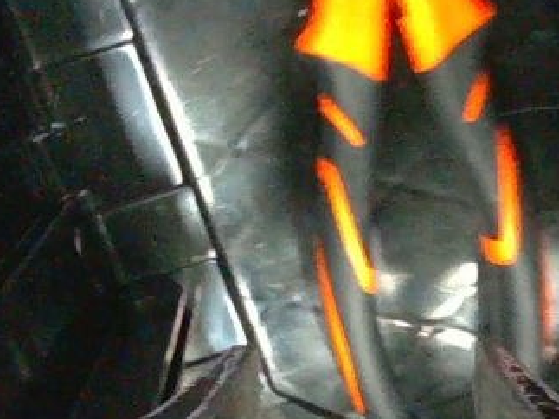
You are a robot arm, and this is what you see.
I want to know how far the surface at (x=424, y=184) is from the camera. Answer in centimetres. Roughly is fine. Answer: 20 centimetres.
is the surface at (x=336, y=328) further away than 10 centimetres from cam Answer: Yes.
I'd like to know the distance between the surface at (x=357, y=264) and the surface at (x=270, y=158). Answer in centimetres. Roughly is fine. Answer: 4 centimetres.
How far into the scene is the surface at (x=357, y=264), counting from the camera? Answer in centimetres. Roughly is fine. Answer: 18 centimetres.
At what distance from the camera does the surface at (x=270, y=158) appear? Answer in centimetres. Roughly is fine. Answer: 20 centimetres.
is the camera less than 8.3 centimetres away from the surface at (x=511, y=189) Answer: No.
